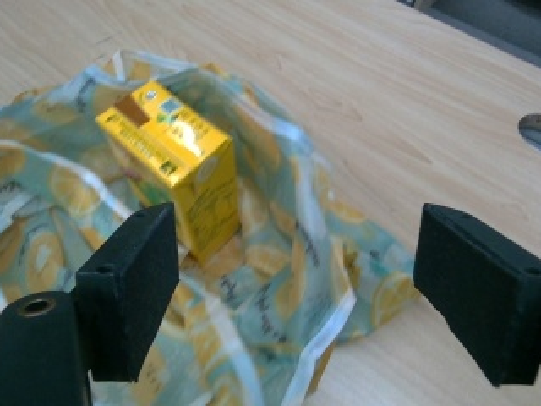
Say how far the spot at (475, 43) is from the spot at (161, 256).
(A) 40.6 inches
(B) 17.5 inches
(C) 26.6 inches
B
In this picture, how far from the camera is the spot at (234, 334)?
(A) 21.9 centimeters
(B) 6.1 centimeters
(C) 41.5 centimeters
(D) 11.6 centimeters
A
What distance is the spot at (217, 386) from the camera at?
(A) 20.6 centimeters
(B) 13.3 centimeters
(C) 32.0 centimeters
A
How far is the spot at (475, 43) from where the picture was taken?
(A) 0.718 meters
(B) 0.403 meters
B
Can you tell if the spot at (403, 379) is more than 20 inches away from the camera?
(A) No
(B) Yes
A
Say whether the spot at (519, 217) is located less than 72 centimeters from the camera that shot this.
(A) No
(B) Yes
B
